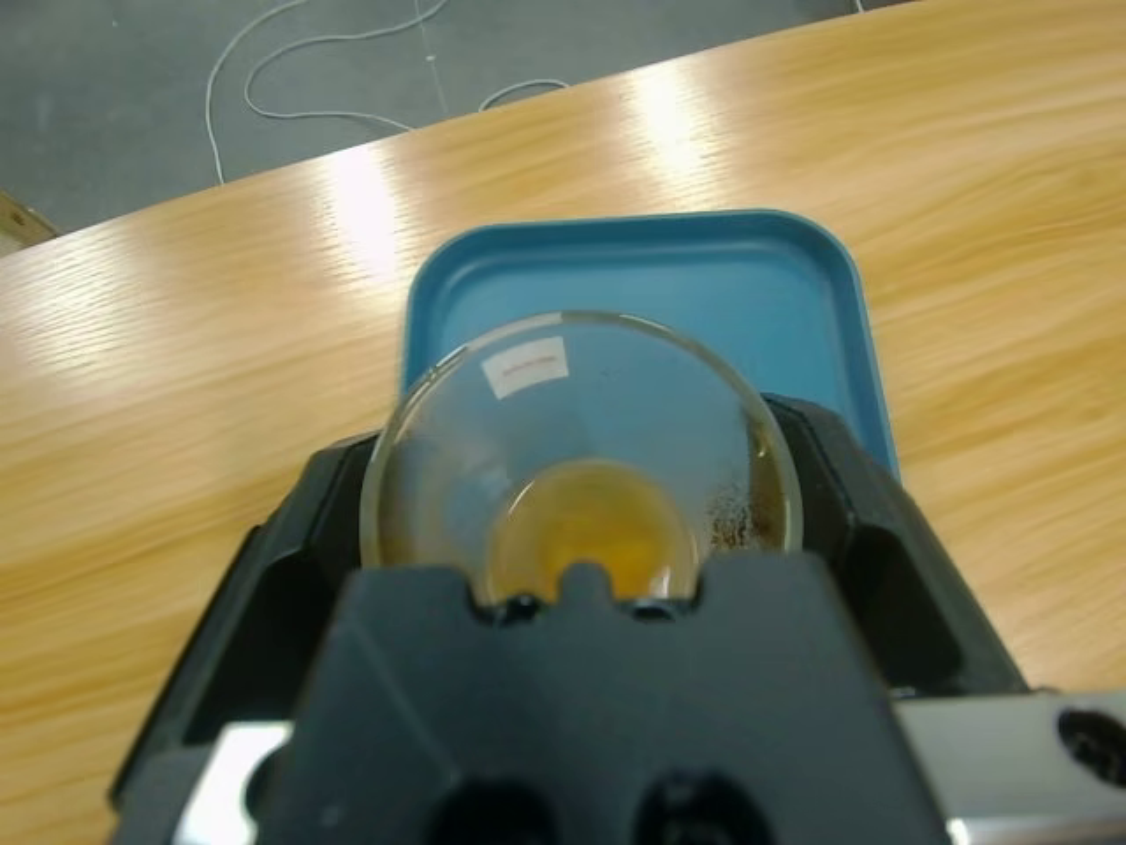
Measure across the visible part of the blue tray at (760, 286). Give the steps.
Actual size ≈ 17.3 cm
Edges: (420, 269), (872, 347)
Apparent size = √((872 − 420)² + (347 − 269)²) = 459 px
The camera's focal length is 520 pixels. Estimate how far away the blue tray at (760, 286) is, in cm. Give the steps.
Depth = focal length × actual size ÷ apparent size = 520 × 17.3 ÷ 459 = 19.6 cm
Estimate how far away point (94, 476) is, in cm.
20.3
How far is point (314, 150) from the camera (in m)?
1.224
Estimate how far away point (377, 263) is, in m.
0.222
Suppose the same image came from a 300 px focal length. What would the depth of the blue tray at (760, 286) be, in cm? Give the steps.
Depth = focal length × actual size ÷ apparent size = 300 × 17.3 ÷ 459 = 11.3 cm
